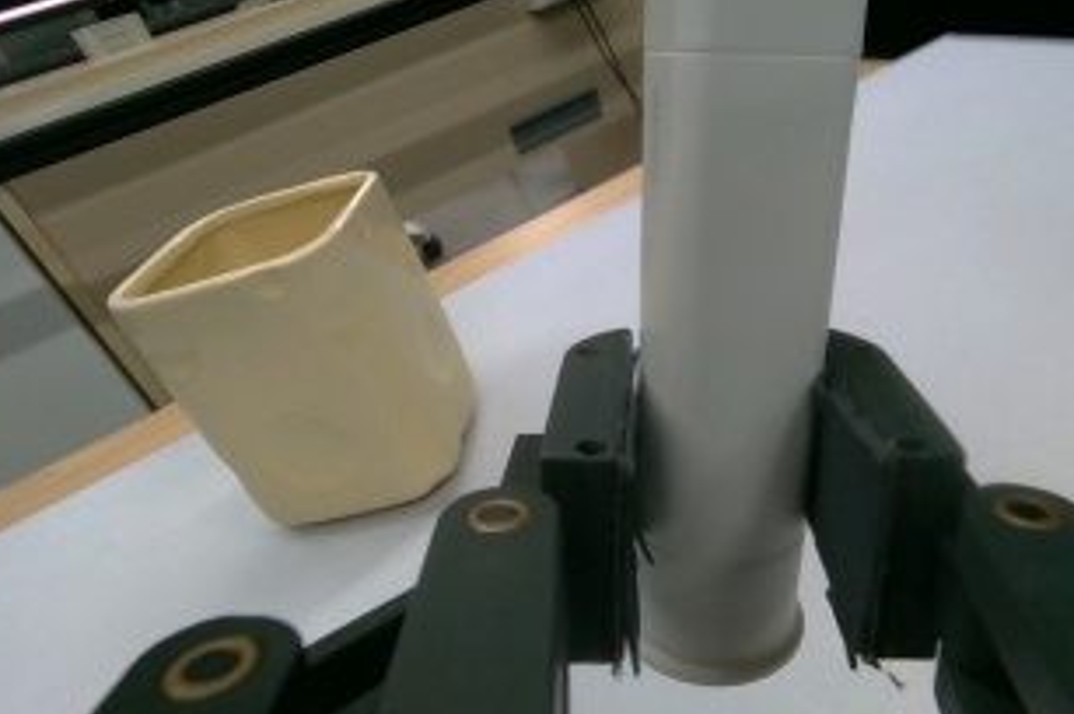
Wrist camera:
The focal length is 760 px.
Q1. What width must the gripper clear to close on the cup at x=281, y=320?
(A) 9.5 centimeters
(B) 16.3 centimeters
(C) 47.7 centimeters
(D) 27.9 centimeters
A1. A

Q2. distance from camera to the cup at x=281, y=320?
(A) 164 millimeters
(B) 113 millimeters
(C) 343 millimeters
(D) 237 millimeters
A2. D

